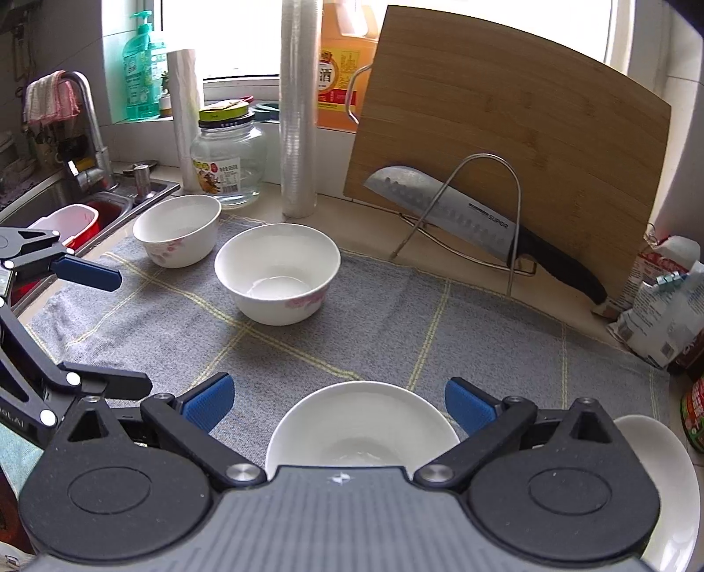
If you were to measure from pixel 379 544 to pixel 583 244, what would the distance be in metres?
0.363

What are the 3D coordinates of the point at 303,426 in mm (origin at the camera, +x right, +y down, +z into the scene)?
(-22, 76, 188)

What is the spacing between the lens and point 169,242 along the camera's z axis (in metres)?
0.297

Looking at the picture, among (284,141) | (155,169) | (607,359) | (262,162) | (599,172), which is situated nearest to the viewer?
(599,172)

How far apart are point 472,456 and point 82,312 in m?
0.395

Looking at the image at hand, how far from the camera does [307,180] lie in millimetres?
408

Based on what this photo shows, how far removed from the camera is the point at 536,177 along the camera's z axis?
277 mm

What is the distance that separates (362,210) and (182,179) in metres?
0.319

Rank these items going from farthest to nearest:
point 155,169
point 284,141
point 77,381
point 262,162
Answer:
point 155,169
point 262,162
point 284,141
point 77,381

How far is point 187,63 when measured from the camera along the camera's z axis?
0.353m

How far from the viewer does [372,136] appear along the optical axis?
0.332m

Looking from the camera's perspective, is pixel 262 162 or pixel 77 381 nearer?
pixel 77 381

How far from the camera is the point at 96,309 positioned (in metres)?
0.294

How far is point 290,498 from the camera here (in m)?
0.046

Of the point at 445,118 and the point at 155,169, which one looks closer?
the point at 445,118

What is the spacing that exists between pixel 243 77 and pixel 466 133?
0.507 meters

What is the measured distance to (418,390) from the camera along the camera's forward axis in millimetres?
256

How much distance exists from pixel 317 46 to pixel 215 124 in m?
0.172

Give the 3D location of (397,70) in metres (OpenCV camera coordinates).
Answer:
(0.063, -0.254, 0.292)

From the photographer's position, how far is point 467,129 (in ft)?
0.947

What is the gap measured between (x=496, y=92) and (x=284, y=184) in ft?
0.950

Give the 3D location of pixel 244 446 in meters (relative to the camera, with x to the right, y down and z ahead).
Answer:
(-0.069, 0.105, 0.213)

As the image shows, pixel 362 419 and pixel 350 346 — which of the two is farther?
pixel 350 346
